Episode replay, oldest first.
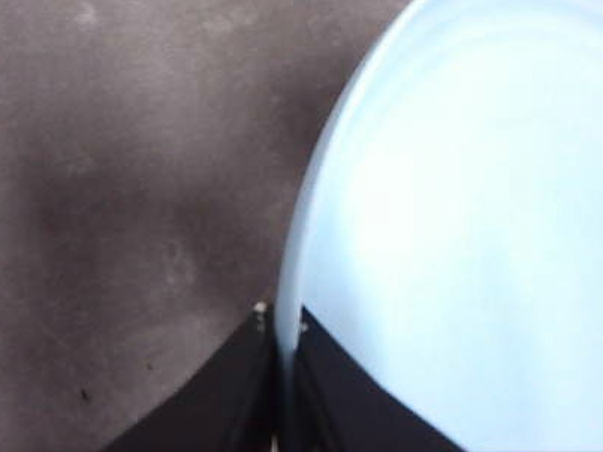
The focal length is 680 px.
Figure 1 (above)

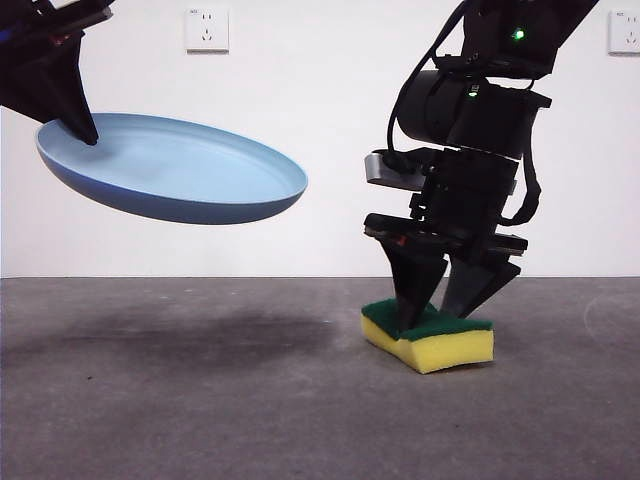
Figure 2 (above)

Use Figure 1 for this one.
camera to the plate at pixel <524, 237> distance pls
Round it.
19 cm

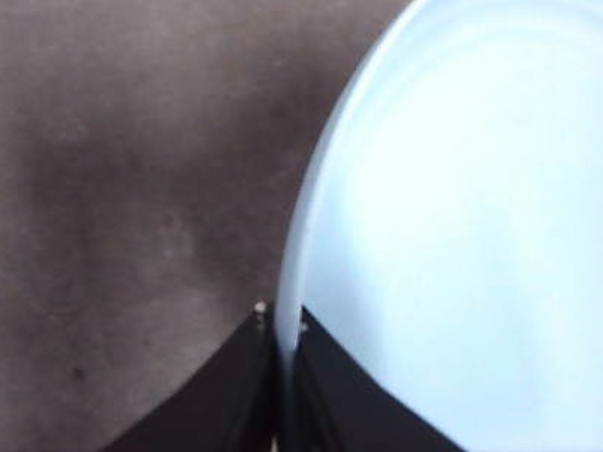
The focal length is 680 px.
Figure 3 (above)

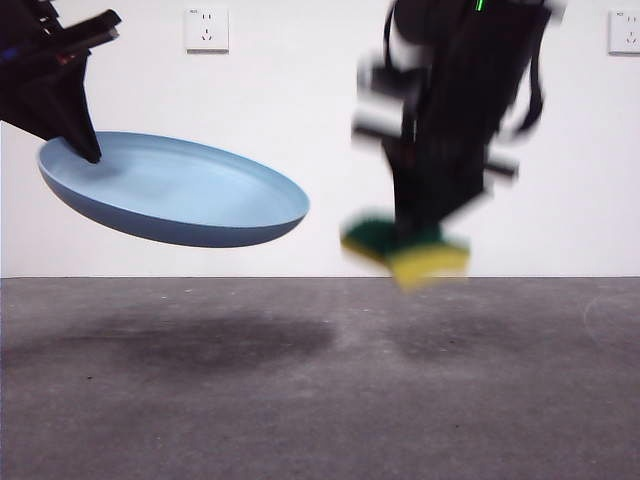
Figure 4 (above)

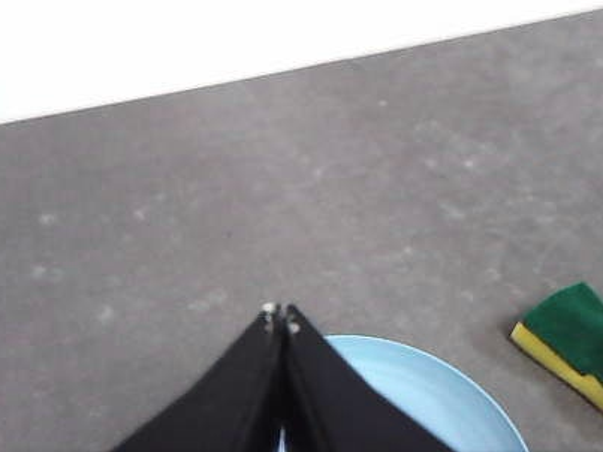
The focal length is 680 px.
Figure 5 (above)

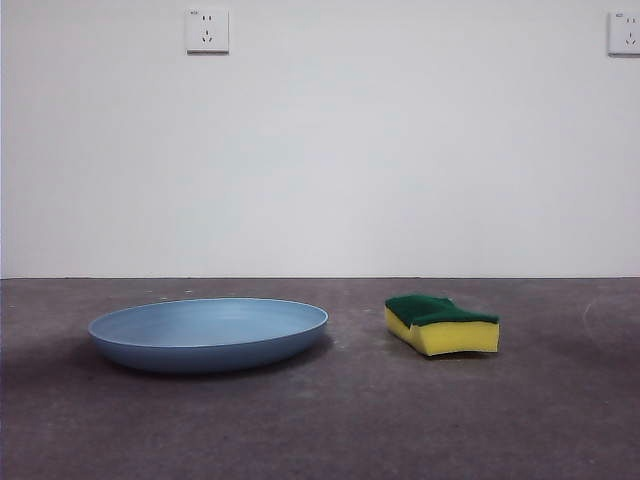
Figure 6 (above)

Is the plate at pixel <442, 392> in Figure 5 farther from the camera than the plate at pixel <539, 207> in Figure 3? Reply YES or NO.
YES

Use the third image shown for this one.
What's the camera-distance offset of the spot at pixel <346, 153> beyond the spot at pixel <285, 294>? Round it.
4 cm

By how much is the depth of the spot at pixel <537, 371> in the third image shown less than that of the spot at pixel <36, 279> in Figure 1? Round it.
12 cm

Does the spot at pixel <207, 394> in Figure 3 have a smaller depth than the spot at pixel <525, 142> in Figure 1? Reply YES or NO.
YES

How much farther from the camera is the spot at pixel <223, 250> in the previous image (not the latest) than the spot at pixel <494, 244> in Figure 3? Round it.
40 cm

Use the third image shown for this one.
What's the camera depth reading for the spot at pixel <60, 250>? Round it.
30 cm

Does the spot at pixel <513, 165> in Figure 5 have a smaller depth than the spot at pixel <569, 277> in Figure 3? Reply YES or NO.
NO

